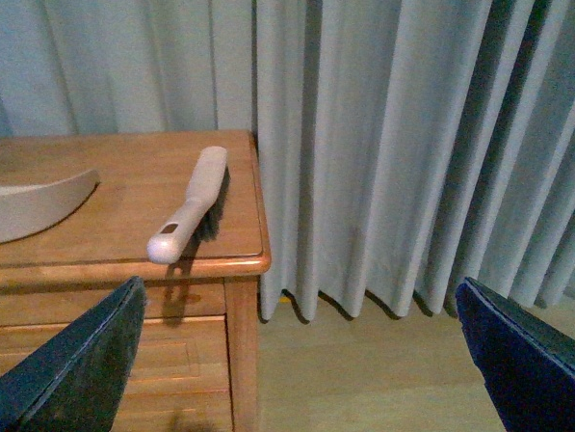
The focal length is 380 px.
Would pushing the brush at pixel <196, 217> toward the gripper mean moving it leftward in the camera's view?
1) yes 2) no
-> 2) no
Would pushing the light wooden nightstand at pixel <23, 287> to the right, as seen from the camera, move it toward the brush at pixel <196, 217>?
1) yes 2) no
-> 1) yes
